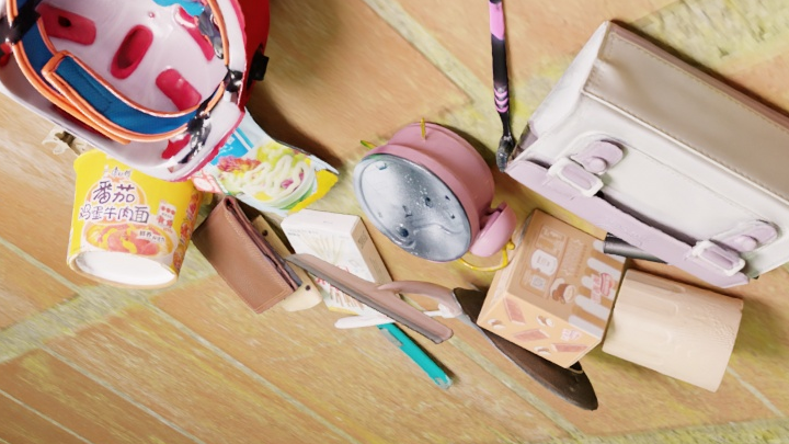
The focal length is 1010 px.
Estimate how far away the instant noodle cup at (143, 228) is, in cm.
102.8
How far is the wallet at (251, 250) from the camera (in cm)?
107.6
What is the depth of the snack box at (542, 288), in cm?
89.4
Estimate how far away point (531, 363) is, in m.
0.961
